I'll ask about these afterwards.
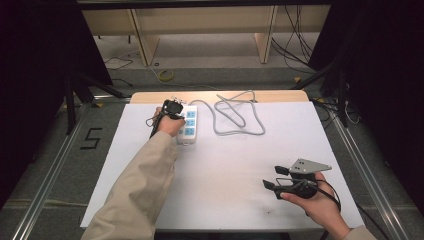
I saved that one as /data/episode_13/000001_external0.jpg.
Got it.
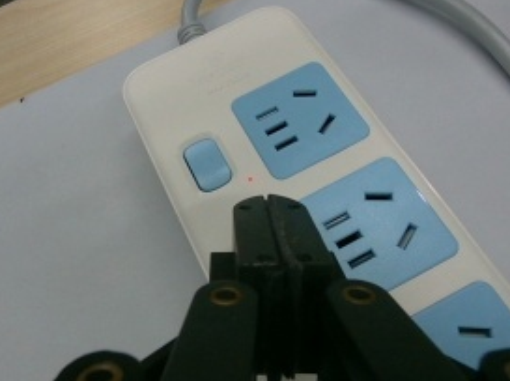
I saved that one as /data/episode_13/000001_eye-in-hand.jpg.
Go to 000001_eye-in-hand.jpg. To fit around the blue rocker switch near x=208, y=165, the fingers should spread 1.2 cm.
